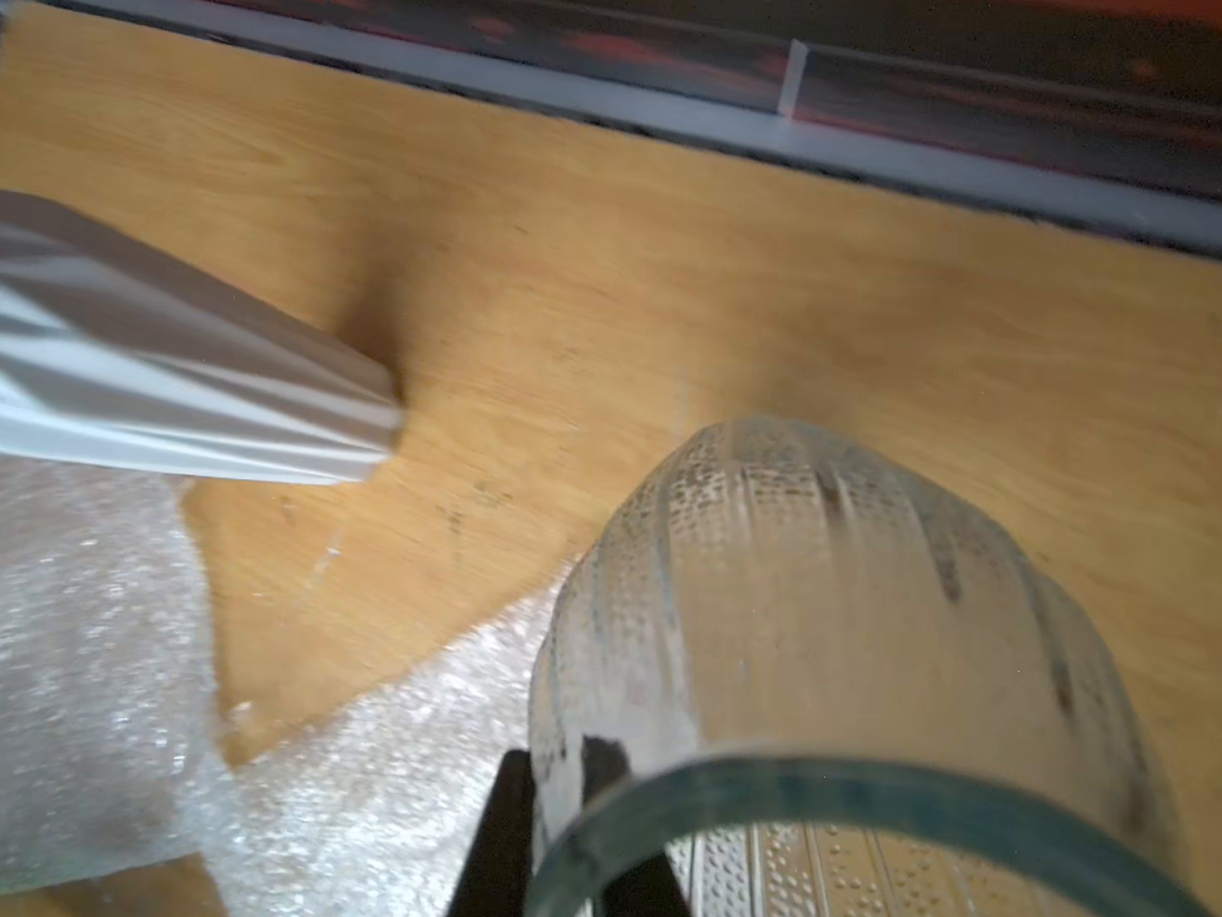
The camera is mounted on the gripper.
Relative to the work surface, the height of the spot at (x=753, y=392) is zero centimetres.
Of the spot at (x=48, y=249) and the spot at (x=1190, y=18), the spot at (x=1190, y=18) is lower.
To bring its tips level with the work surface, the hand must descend twenty-two centimetres.
